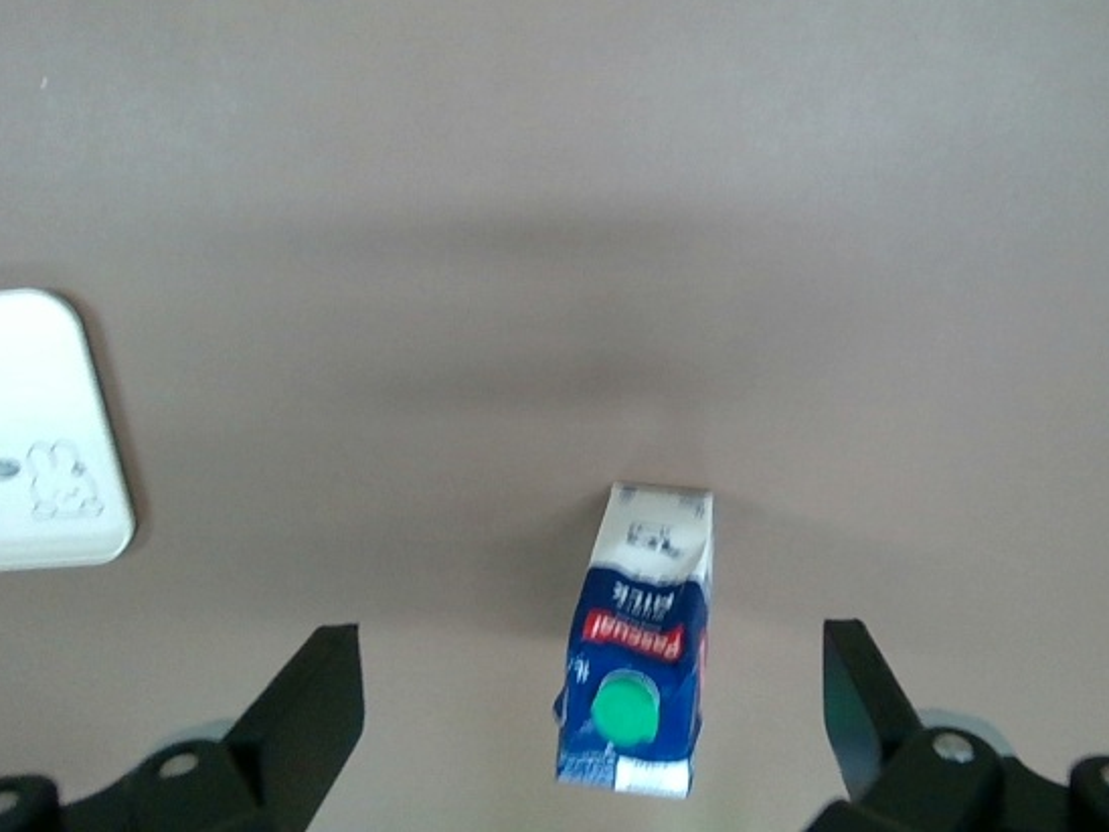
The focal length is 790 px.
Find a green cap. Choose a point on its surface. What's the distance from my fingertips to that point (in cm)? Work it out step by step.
Where the fingertips would meet: pixel (593, 634), depth ≈ 16.4 cm
Green cap: pixel (624, 709), depth ≈ 40.2 cm
Forward = object depth − fingertip depth = 40.2 − 16.4 = 23.8 cm
Right of the fingertips ≈ 0.0 cm
Down from the fingertips ≈ 12.6 cm
Straight-line distance = √(forward² + right² + down²) = √(23.8² + 0.0² + 12.6²) = 26.9 cm
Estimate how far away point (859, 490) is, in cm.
57.3
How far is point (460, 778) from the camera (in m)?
0.666
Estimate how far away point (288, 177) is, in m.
0.551
